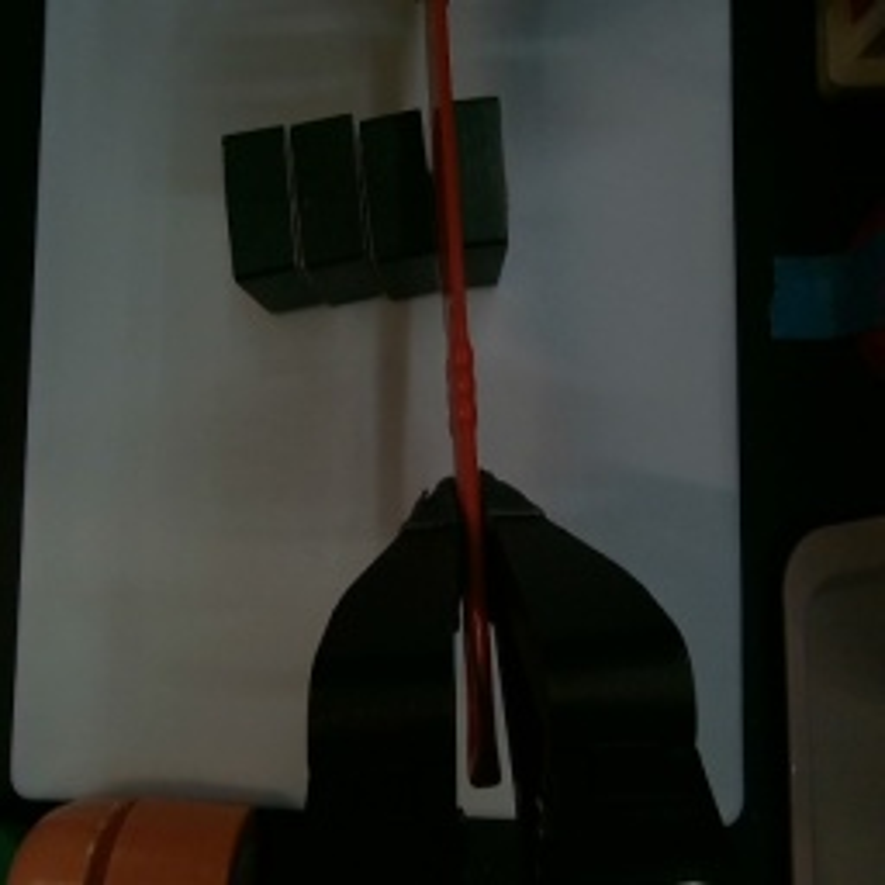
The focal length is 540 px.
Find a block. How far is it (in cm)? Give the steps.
Location: (264, 264)
Edges: (231, 227), (292, 216)
Apparent span = √((292 − 231)² + (227 − 216)²) = 62 px
True span ≈ 1.9 cm
Depth = focal length × true span / apparent span = 540 × 1.9 / 62 = 16.5 cm
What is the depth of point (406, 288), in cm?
19.4
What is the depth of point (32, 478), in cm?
20.9
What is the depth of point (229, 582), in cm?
20.5
